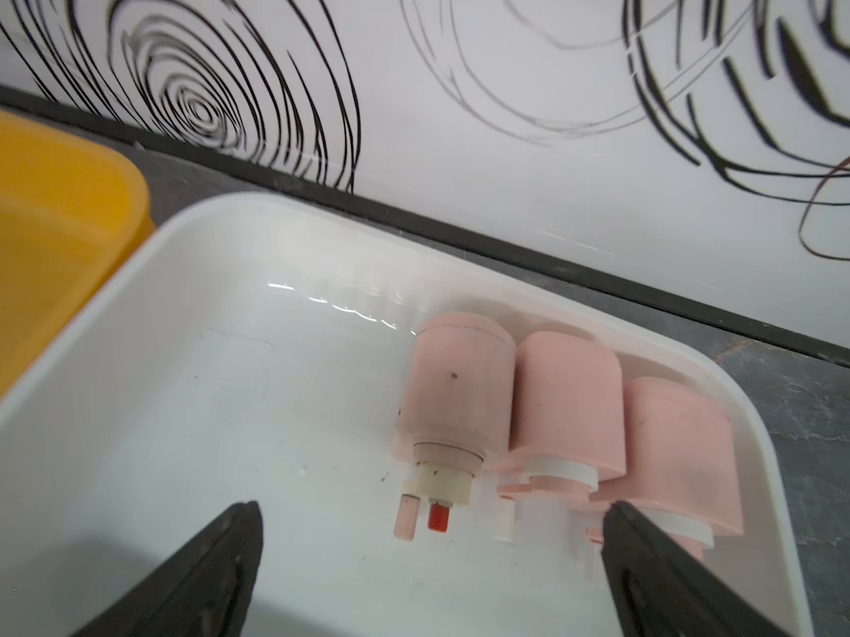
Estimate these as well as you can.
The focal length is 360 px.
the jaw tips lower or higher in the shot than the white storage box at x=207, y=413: lower
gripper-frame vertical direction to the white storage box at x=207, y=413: down
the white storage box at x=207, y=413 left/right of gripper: left
